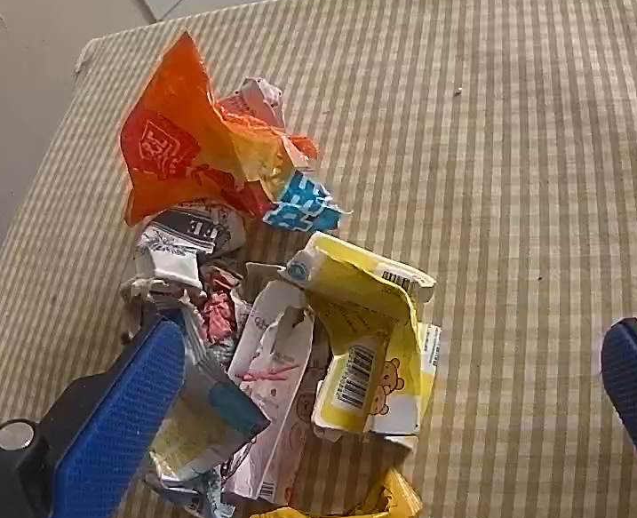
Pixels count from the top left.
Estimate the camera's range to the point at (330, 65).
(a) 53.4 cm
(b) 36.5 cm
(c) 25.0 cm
b
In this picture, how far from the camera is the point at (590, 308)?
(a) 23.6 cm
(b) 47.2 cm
a
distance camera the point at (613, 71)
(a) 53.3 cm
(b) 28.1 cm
b
